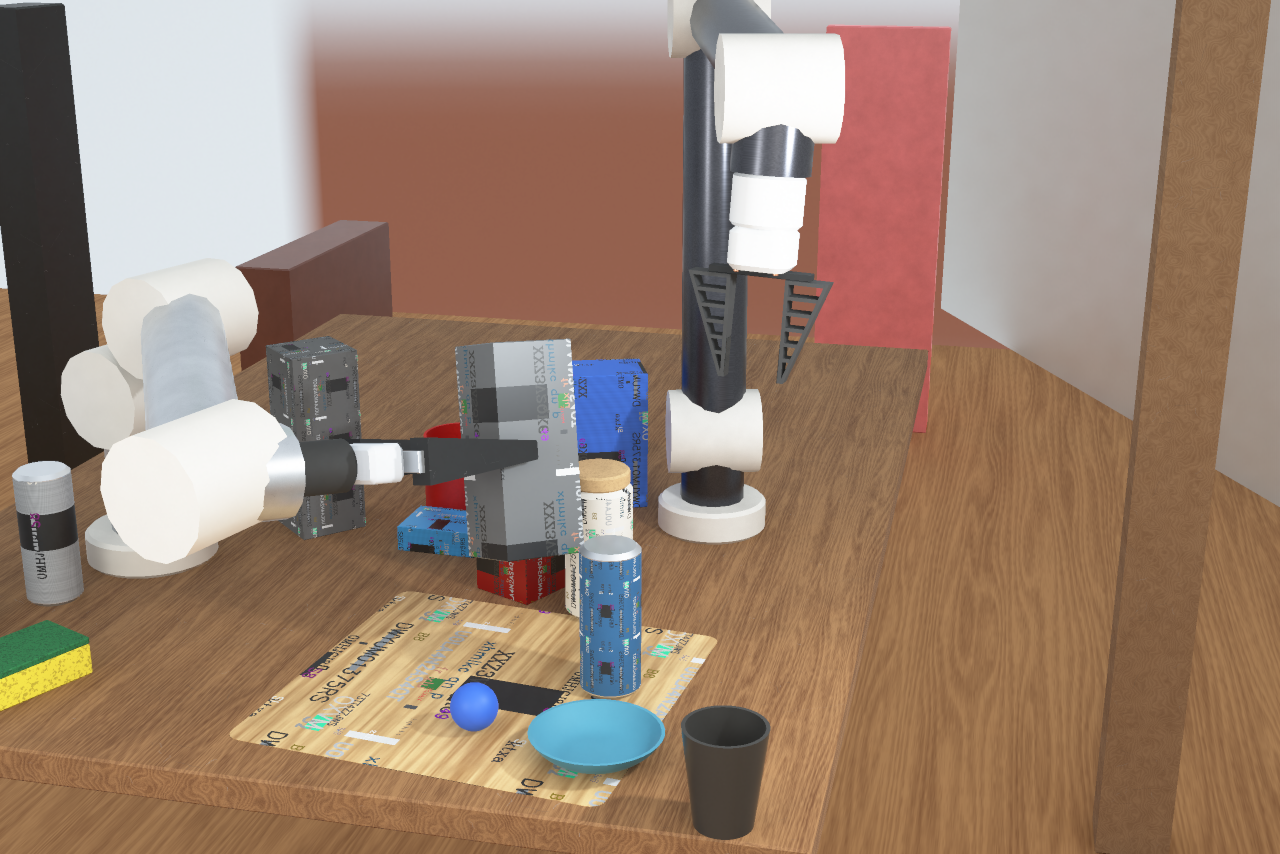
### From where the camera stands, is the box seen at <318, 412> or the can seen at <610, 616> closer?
Between the box seen at <318, 412> and the can seen at <610, 616>, the one more in the foreground is the can.

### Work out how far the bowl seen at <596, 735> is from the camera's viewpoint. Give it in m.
The picture puts the bowl seen at <596, 735> at a depth of 1.31 m.

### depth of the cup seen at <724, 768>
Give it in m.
The camera sees the cup seen at <724, 768> at a depth of 1.15 m.

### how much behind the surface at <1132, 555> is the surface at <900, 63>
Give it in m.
The extra depth of the surface at <900, 63> over the surface at <1132, 555> is 2.03 m.

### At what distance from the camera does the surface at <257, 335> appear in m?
Seen from the camera, the surface at <257, 335> lies at a depth of 4.29 m.

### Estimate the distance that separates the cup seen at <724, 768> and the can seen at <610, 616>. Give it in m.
The 3D distance between the cup seen at <724, 768> and the can seen at <610, 616> comes to 0.24 m.

